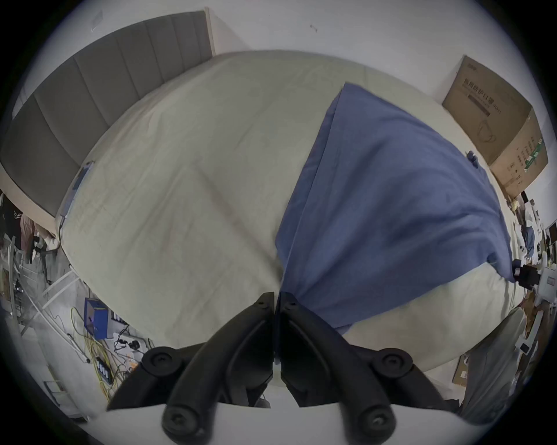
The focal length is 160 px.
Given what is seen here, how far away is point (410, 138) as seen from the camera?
0.216 m

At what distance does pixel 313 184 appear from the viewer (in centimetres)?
16.7

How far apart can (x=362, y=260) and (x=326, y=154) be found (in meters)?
0.128

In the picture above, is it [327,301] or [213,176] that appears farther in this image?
[213,176]

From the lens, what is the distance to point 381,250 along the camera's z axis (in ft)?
0.478

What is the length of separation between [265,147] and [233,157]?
0.040 meters

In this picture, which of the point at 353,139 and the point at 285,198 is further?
the point at 353,139

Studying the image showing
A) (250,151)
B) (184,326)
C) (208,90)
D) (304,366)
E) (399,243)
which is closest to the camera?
(304,366)

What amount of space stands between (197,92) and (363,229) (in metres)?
0.443

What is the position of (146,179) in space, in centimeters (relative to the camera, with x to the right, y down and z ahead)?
(-17.5, -5.8, 16.8)

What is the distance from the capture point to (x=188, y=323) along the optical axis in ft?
0.375

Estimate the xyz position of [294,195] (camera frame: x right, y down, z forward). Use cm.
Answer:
(1.6, -2.8, 16.1)

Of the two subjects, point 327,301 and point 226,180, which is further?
point 226,180

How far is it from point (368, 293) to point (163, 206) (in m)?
0.228

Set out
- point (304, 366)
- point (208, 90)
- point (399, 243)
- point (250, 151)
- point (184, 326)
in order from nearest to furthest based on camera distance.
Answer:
point (304, 366)
point (184, 326)
point (399, 243)
point (250, 151)
point (208, 90)

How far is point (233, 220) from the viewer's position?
0.148 m

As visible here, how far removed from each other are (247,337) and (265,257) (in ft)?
0.255

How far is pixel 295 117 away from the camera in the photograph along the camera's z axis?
217mm

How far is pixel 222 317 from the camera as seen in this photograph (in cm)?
11.7

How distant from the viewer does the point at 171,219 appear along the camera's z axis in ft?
0.479

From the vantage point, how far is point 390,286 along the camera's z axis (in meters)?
0.133

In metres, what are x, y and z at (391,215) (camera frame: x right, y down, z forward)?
(0.127, -0.008, 0.158)

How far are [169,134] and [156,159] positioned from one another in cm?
6.0
